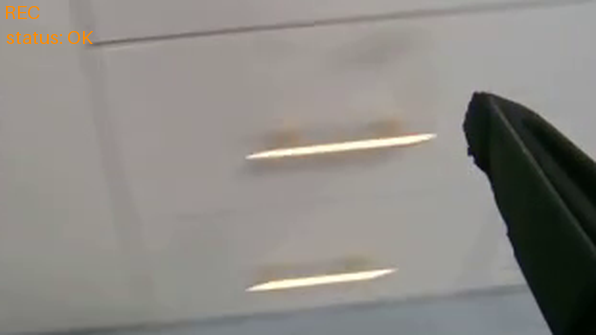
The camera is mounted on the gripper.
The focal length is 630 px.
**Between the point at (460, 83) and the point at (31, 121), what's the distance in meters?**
0.368

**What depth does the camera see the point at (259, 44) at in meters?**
0.481

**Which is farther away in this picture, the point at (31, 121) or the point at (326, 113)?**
point at (326, 113)

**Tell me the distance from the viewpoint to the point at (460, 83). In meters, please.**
0.572

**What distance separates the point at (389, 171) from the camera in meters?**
0.641

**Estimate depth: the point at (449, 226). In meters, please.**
0.746

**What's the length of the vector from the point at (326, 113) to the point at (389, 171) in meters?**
0.116

